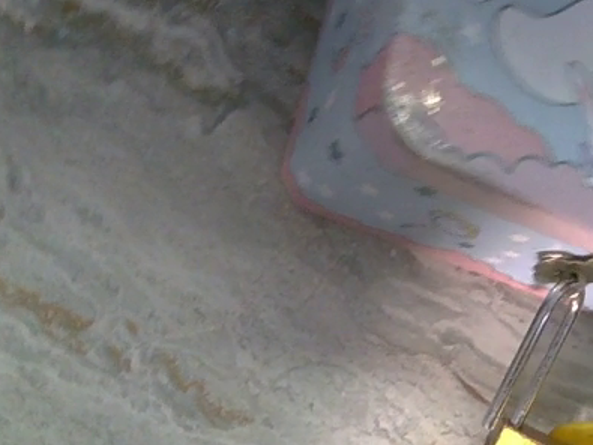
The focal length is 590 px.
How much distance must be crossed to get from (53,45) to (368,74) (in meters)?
0.097

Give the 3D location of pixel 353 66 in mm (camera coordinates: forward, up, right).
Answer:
(144, 37, 14)

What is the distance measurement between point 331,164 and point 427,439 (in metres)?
0.103

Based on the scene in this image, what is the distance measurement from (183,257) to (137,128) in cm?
4.0

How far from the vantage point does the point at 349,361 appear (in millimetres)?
190

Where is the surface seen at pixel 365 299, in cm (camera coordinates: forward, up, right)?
(19.5, -2.6, 2.3)

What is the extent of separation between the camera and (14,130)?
16.8cm

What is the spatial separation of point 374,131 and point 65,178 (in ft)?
0.301

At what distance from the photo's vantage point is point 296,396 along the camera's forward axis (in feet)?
0.597

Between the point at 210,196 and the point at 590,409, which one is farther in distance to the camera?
the point at 590,409

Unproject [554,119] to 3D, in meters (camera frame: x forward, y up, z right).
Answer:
(0.138, 0.024, 0.062)

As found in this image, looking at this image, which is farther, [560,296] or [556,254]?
[560,296]

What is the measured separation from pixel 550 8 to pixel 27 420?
16.9 cm

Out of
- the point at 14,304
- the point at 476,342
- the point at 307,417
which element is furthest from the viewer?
the point at 476,342

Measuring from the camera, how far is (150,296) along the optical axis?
6.80 inches

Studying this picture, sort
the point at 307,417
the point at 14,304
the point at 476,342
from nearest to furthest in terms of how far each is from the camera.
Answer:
the point at 14,304
the point at 307,417
the point at 476,342

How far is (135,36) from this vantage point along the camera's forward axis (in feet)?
0.604

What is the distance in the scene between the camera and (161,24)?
0.615 feet

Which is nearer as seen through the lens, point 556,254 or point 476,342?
point 556,254

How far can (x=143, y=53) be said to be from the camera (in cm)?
18.4

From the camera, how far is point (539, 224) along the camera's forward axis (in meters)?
0.143

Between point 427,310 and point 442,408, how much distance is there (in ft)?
0.113

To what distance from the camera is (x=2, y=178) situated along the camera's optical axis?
16.5 cm
